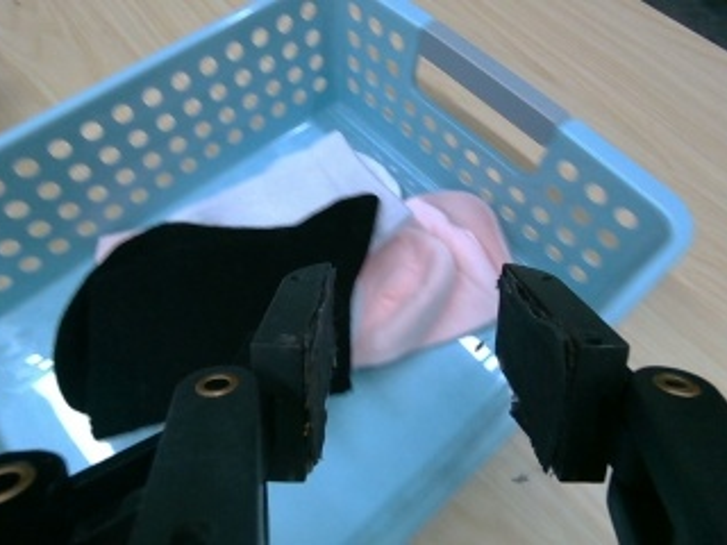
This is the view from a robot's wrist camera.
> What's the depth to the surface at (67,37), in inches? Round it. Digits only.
14
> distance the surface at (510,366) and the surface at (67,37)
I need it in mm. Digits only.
392
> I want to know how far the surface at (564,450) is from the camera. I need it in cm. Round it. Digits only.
7
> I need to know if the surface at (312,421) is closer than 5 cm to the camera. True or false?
false
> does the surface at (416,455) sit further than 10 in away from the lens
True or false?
false
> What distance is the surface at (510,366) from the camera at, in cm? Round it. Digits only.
9
